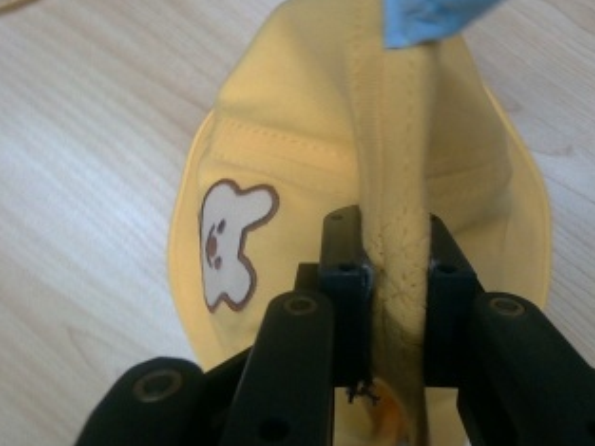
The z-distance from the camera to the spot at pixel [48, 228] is 21.6cm.
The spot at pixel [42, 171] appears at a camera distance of 21.6cm.
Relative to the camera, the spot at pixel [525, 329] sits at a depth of 6.3cm.
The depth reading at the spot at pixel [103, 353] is 21.2cm.
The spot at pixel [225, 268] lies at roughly 15.0cm from the camera.
